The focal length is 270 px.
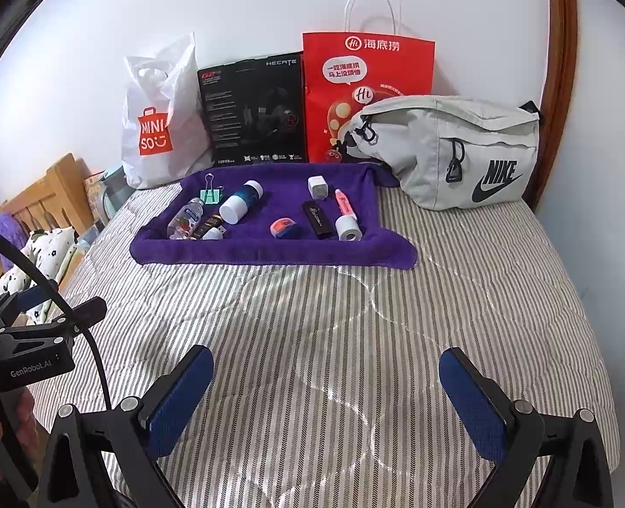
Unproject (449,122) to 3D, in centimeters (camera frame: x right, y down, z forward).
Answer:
(19.3, -19.2, 31.0)

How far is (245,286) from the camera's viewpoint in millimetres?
311

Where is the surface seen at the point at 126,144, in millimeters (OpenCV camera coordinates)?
(-426, -255, 458)

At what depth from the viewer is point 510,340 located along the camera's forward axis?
22.4cm

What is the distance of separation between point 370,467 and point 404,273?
0.721 ft

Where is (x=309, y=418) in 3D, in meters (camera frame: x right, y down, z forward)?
(-0.004, 0.141, 0.197)

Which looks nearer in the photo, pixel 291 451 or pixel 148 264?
pixel 291 451

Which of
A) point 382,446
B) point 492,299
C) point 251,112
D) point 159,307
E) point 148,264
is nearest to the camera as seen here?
point 382,446

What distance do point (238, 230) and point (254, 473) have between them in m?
0.313

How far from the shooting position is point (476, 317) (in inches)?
9.91

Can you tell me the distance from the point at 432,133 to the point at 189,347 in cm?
40.8

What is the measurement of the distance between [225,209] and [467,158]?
1.200ft

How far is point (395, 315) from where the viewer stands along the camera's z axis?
267 mm

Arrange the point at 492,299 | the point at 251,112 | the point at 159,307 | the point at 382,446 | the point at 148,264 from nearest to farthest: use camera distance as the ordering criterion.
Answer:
the point at 382,446
the point at 492,299
the point at 159,307
the point at 148,264
the point at 251,112

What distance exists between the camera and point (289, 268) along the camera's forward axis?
0.327 metres

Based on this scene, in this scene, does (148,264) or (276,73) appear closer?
(148,264)

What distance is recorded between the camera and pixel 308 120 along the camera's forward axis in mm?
458

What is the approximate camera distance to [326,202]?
41.3 cm

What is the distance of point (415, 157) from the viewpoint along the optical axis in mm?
365

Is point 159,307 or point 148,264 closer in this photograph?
point 159,307

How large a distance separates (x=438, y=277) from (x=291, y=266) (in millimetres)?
183

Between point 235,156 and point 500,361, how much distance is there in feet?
1.915

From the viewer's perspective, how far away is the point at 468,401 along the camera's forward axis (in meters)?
0.073
